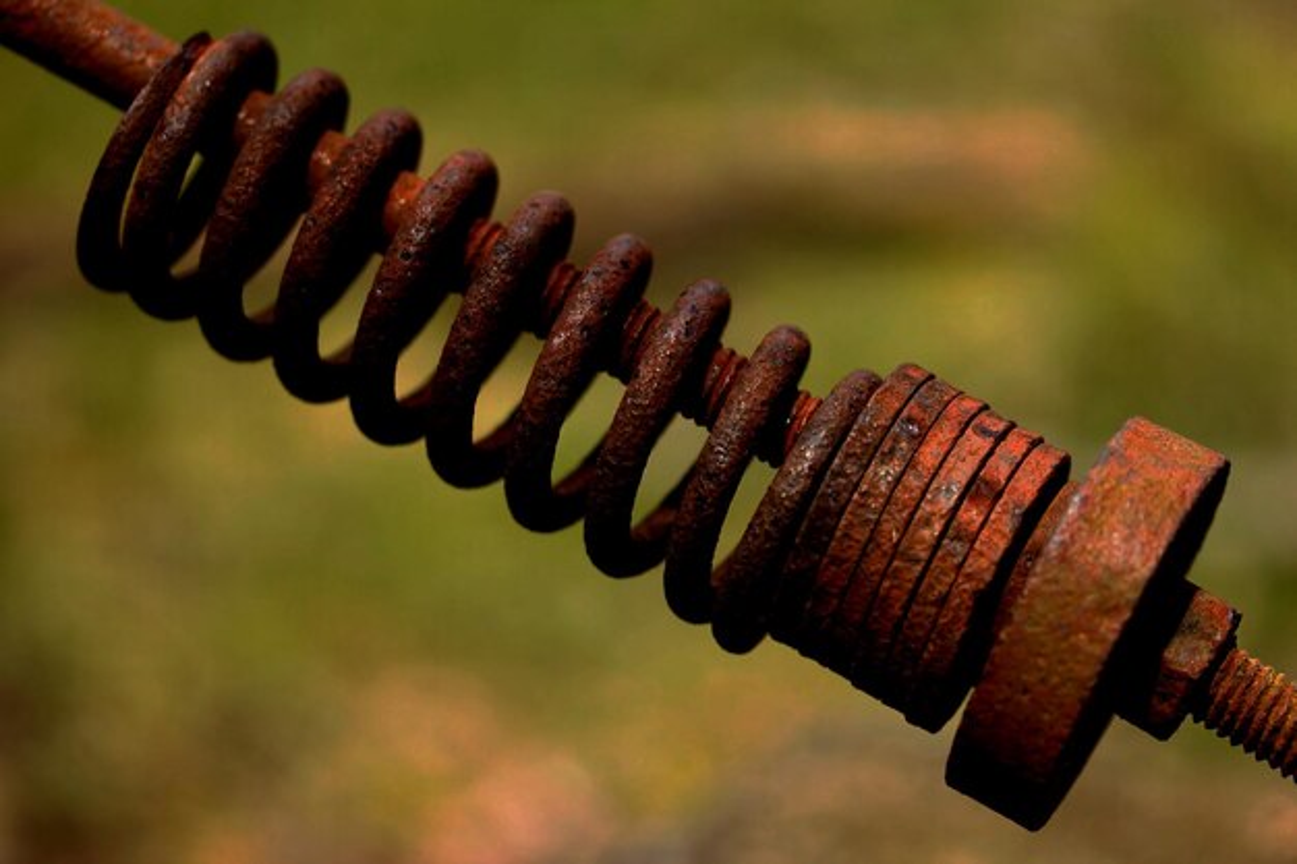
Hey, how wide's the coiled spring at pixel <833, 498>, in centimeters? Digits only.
4.4
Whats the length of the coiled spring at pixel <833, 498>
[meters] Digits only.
0.150
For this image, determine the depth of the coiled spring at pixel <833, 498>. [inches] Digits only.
14.8
